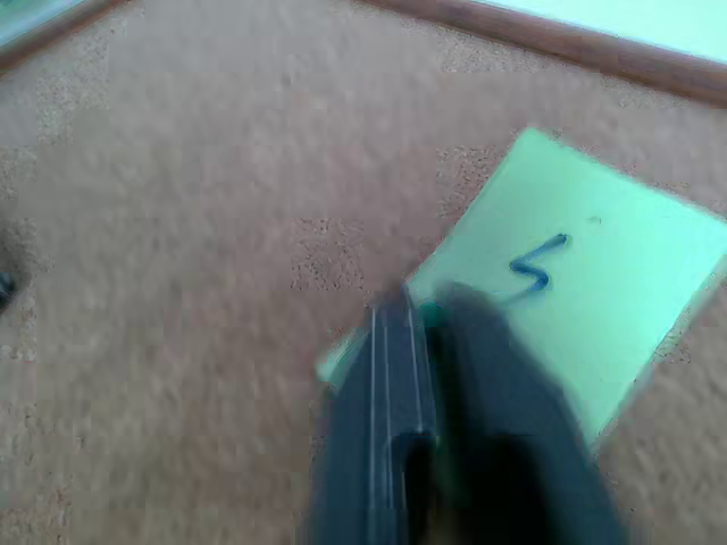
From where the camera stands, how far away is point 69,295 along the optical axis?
0.390 ft

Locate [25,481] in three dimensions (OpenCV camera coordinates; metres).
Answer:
(-0.071, 0.045, 0.093)

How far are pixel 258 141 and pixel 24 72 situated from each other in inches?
4.80

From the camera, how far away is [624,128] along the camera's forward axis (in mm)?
132

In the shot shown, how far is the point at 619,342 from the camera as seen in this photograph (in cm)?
9.6

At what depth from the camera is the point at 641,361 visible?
0.307ft

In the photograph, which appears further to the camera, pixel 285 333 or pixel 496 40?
pixel 496 40

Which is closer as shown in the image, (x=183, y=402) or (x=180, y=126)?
(x=183, y=402)

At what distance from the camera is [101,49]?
18.7 cm

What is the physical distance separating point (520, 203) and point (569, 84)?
58mm

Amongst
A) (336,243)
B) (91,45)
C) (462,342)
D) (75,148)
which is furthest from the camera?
(91,45)

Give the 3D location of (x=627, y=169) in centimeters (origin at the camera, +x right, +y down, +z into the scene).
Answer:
(7.5, -2.8, 12.3)

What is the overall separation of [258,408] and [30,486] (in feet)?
0.166

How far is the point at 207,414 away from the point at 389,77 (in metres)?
0.124

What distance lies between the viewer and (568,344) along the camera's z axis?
0.097 metres

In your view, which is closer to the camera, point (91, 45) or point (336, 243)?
point (336, 243)

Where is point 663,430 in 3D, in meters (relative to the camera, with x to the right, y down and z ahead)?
(0.061, 0.032, 0.087)

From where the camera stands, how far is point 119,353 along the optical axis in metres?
0.108

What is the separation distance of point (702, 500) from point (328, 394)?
0.240 feet

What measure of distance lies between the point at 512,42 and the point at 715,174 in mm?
80

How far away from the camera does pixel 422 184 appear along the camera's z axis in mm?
128

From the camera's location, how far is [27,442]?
98 mm

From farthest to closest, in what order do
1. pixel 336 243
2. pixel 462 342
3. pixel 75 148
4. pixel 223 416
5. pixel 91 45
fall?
pixel 91 45 > pixel 75 148 > pixel 336 243 > pixel 223 416 > pixel 462 342
